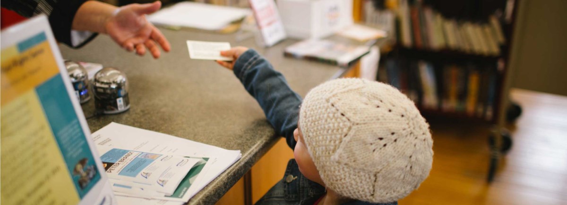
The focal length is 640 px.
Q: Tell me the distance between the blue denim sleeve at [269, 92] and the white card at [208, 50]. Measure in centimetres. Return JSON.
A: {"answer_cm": 20.3}
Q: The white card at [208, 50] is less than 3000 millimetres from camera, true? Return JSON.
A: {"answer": true}
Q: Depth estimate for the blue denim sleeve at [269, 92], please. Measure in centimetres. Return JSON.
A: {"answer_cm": 127.8}
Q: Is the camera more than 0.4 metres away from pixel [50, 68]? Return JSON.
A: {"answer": true}
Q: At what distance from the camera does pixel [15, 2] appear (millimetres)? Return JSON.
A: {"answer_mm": 1384}
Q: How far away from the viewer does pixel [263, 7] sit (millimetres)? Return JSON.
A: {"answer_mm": 1724}
